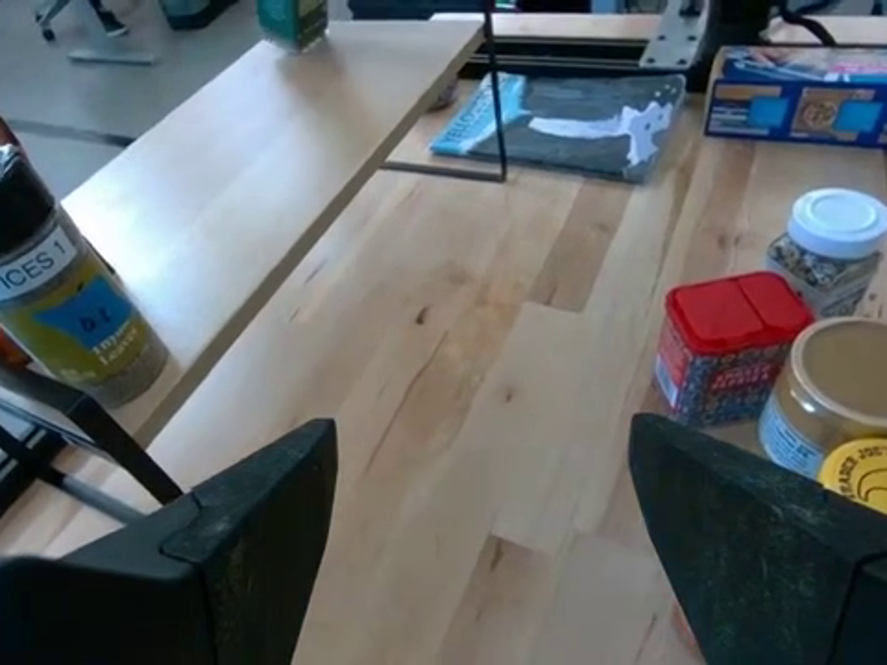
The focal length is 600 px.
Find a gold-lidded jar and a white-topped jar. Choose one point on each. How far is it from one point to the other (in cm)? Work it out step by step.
Gold-lidded jar: at (867, 379), depth ≈ 24.7 cm
White-topped jar: at (826, 255), depth ≈ 31.2 cm
Gap across the image ≈ 6.6 cm
Depth gap = 31.2 - 24.7 = 6.5 cm
Straight-line distance = √(gap across the image² + depth gap²) = √(6.6² + 6.5²) = 9.3 cm
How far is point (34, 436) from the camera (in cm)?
42.6
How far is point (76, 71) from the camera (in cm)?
331.2
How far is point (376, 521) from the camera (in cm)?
36.2
